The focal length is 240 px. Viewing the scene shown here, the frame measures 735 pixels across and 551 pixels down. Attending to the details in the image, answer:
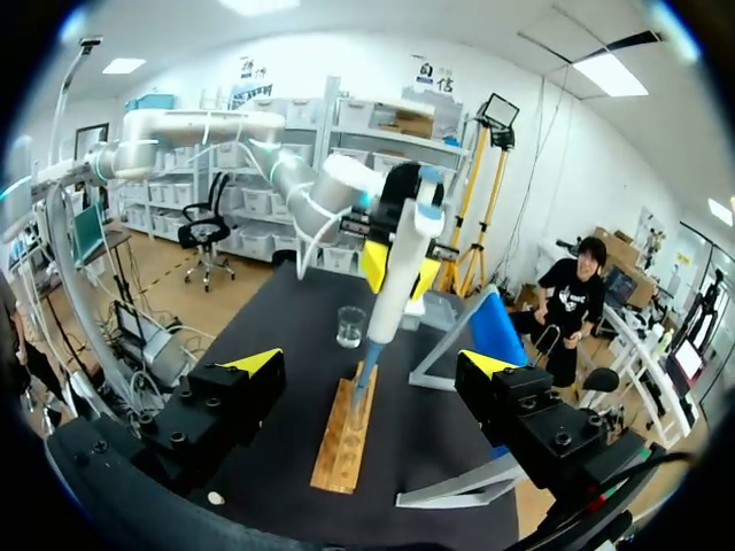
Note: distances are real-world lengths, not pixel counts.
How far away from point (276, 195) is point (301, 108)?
0.776 m

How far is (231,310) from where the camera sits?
63.67 inches

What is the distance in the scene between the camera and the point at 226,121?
472 mm

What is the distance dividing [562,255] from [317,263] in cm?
230.7

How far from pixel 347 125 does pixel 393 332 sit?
1.842 m

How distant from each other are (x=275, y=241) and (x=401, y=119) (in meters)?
1.578

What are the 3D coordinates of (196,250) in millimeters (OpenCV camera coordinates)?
(-2045, -198, 2290)

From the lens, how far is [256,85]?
188.6 cm

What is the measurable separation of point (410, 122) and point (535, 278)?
7.322ft

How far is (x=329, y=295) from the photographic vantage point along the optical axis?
751 millimetres

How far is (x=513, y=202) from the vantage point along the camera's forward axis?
2164 millimetres

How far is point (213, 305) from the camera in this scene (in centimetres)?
160.0

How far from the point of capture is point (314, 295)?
2.421ft

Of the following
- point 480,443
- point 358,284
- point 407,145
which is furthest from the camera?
point 407,145

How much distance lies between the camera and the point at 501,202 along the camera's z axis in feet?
7.180

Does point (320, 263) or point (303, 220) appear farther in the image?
point (320, 263)

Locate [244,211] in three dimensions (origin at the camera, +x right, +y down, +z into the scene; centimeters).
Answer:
(-120.9, -52.8, 202.1)

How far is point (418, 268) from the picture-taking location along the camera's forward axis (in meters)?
0.174

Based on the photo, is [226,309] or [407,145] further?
[407,145]

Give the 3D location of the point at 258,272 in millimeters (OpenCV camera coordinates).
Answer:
(-1081, 46, 2141)

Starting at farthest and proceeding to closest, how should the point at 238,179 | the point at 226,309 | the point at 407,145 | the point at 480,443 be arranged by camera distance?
the point at 238,179 > the point at 407,145 > the point at 226,309 > the point at 480,443

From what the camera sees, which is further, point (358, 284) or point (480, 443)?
point (358, 284)

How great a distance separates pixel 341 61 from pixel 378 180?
2.343m
